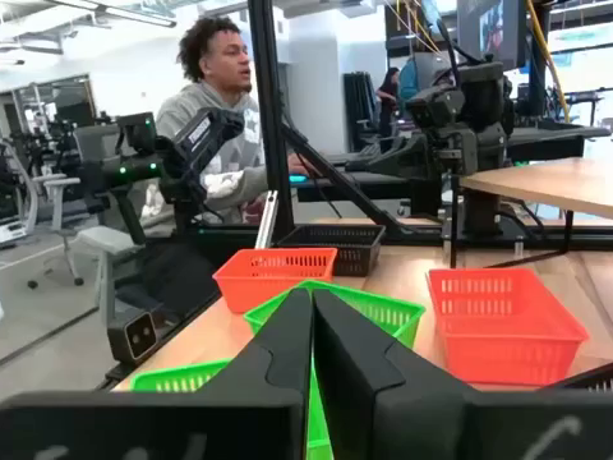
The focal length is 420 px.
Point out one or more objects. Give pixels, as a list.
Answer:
- person [215, 95]

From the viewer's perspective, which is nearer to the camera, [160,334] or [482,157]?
[160,334]

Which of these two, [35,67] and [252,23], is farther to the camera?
[35,67]

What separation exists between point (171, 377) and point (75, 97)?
4.769 meters

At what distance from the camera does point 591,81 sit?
12.651 feet

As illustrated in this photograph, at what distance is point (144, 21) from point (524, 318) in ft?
15.905

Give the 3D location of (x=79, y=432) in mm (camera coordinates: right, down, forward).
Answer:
(-19, 17, 33)

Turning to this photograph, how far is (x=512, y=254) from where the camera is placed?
2.243 ft

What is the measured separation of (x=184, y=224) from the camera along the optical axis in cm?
82.0

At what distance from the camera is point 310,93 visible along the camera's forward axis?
178.48 inches

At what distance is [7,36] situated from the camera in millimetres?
3900

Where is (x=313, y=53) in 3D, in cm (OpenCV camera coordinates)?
(6.5, -189.8, 446.0)

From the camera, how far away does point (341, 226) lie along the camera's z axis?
80.8 centimetres

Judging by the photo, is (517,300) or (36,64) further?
(36,64)

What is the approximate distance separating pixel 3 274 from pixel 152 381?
3413 mm

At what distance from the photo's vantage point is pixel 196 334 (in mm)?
511

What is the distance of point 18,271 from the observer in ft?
9.737

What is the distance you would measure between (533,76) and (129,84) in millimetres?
4211
